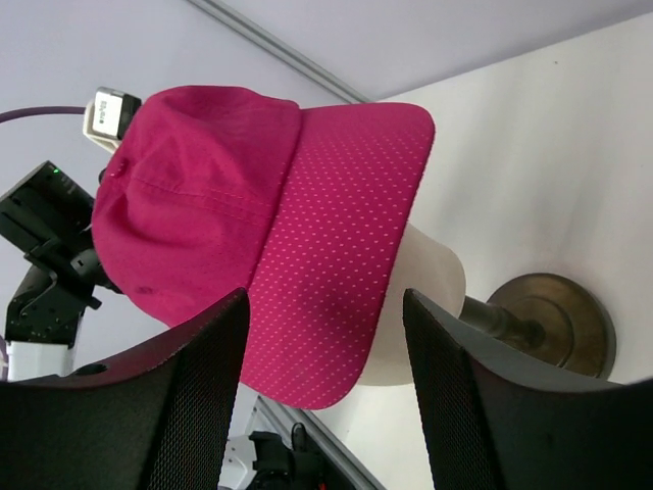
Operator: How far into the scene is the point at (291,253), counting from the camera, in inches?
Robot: 7.6 inches.
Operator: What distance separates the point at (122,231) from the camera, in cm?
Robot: 21.7 centimetres.
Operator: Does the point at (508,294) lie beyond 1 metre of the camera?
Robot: No.
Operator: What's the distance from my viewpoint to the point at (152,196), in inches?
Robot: 8.3 inches.
